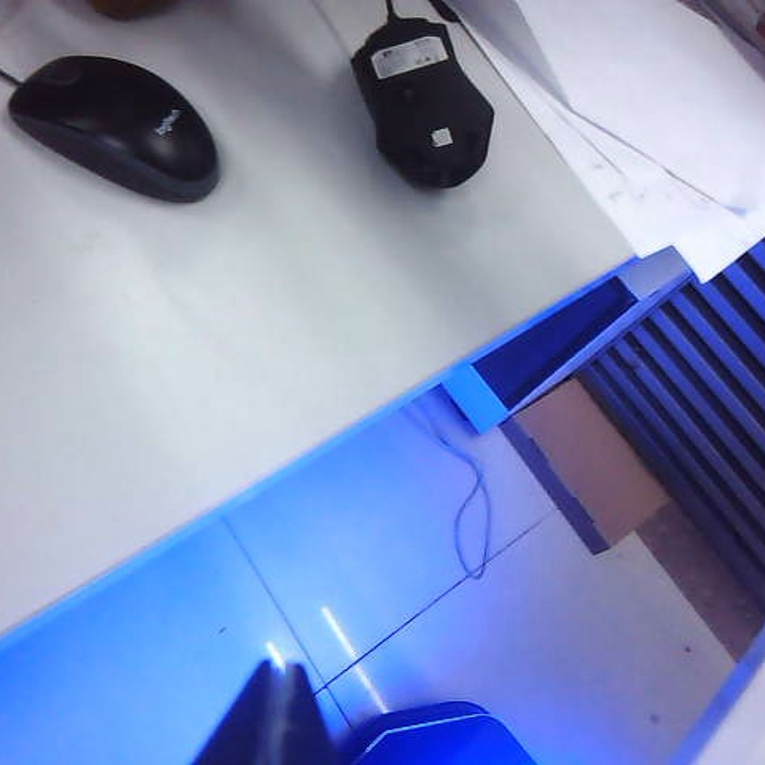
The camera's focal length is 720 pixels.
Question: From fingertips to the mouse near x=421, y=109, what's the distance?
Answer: approximately 38.9 centimetres

